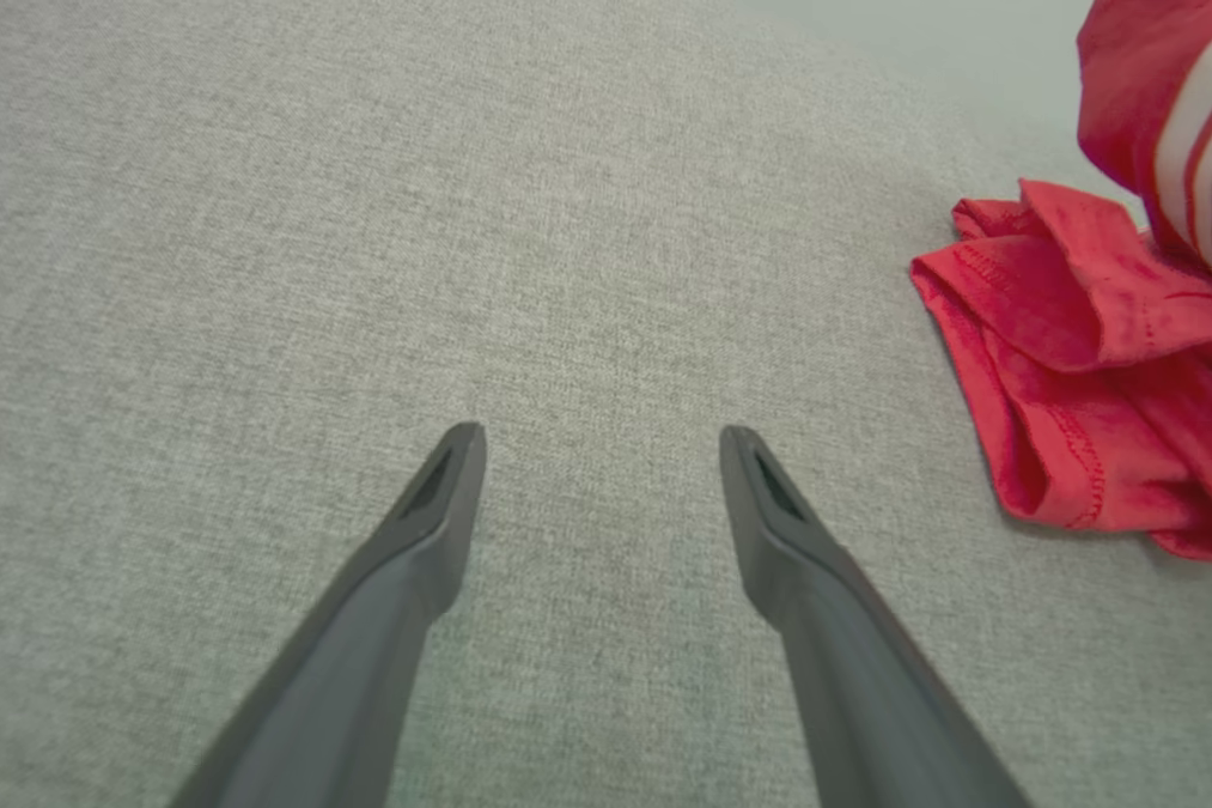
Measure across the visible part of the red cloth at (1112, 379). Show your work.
Physical size ≈ 11.5 cm
Edge pixels: (1034, 182), (1182, 556)
Size in the image = √((1182 - 1034)² + (556 - 182)²) = 402 px
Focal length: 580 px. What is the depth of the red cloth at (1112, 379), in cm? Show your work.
Depth = focal length × physical size / size in the image = 580 × 11.5 / 402 = 16.6 cm
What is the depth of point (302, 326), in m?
0.129
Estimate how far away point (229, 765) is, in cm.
5.4
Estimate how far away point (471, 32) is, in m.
0.217
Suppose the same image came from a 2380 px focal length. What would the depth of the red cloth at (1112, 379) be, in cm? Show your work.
Depth = focal length × physical size / size in the image = 2380 × 11.5 / 402 = 68.1 cm
